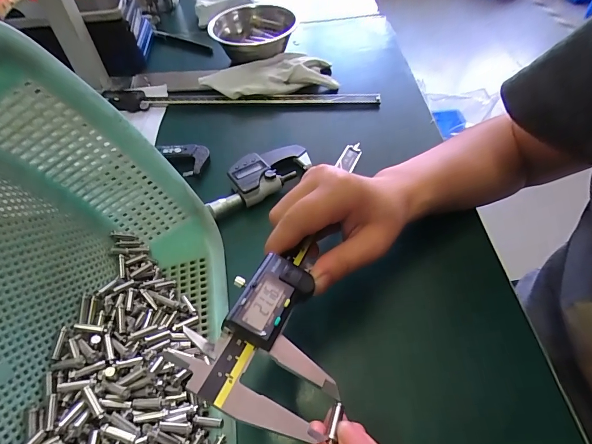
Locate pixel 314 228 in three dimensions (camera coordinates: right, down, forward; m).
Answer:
(0.011, 0.005, 0.228)

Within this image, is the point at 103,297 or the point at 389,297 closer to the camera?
the point at 103,297

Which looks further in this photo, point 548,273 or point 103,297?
point 548,273

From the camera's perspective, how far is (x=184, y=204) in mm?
289

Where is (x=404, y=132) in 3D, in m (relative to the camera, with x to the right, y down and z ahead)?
(0.143, -0.118, 0.490)

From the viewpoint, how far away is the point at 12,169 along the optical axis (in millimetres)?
216

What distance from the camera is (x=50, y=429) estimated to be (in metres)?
0.179

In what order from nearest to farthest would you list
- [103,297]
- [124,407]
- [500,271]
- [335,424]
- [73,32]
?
[335,424] → [124,407] → [103,297] → [500,271] → [73,32]

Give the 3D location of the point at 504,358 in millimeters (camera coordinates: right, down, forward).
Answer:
(191, 128, 331)

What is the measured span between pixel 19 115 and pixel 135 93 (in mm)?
287

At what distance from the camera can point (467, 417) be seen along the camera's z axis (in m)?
0.325

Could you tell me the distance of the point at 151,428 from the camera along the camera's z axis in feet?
0.656

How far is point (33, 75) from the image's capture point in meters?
0.188

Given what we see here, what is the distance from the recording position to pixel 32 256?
208mm

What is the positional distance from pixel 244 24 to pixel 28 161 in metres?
0.411

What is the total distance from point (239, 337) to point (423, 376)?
0.245m

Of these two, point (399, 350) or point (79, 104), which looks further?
point (399, 350)

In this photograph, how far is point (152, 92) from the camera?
0.472m

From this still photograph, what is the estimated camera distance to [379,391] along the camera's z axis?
13.63 inches

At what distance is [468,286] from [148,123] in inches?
16.07

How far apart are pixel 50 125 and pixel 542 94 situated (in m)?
0.321

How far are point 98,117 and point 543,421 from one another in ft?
1.400

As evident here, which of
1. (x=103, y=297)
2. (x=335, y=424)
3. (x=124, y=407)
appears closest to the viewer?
(x=335, y=424)
